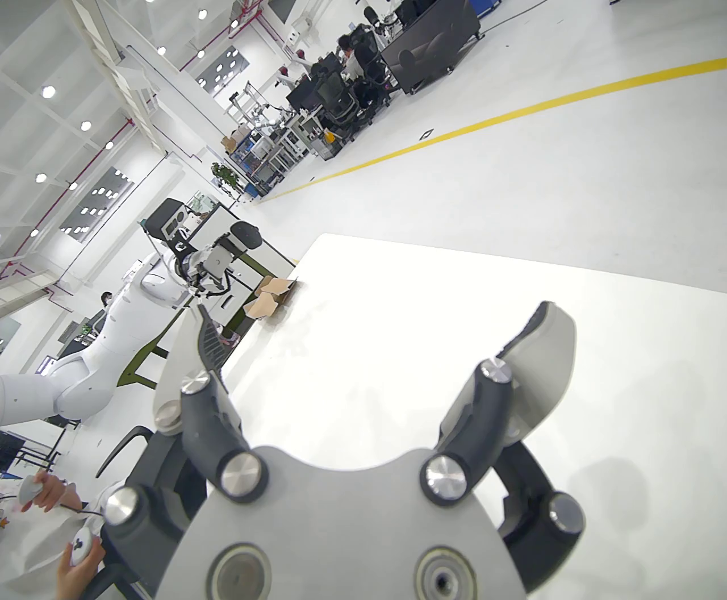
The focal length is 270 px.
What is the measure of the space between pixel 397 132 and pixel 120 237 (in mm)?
4842

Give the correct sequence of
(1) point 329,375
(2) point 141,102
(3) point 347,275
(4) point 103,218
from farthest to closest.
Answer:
1. (4) point 103,218
2. (2) point 141,102
3. (3) point 347,275
4. (1) point 329,375

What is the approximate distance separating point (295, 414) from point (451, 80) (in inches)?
144.66

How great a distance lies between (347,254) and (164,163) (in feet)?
19.324

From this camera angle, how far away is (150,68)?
3.667 meters

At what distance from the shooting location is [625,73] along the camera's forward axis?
127.7 cm

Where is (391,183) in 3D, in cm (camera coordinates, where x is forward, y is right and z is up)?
(232.8, 24.9, 87.6)

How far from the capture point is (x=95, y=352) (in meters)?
0.507

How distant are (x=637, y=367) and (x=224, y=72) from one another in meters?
7.542

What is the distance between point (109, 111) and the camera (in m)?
4.293

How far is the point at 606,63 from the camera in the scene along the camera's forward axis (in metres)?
1.409

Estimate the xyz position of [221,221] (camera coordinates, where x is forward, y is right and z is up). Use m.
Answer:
(1.541, -0.816, 0.363)

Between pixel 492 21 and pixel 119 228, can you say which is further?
pixel 119 228

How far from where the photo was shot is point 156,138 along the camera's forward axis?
4.632 meters

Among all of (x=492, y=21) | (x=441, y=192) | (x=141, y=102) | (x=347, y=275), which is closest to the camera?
(x=347, y=275)

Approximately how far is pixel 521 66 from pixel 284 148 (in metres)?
3.916

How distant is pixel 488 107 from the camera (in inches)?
78.35

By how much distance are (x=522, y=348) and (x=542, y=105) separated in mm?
2157

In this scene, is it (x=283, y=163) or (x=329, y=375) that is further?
(x=283, y=163)

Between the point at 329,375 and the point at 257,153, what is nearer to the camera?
the point at 329,375

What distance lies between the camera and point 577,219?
99.9cm

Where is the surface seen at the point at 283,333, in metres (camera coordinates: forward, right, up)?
(0.628, -0.185, -0.114)

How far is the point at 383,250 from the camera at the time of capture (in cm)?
55.1
